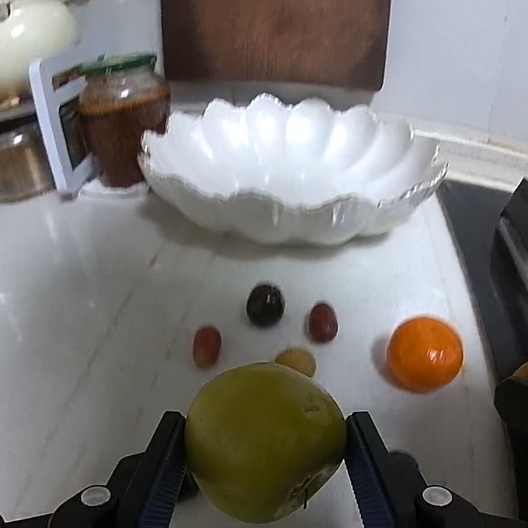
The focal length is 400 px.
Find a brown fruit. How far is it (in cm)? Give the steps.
Location: (206, 347)
Endpoints: (206, 326), (206, 369)
Apparent span = 369 − 326 = 43 px
Actual span ≈ 2.6 cm
Distance = focal length × actual span ÷ apparent span = 400 × 2.6 ÷ 43 = 24.2 cm
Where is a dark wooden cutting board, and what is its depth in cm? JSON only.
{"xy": [235, 21], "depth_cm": 36.5}
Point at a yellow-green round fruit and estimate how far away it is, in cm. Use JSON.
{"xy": [264, 435], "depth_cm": 9.6}
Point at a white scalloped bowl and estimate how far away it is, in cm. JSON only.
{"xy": [268, 171], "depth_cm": 41.6}
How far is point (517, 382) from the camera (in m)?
0.121
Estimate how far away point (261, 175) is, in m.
0.409
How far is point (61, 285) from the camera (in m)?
0.297
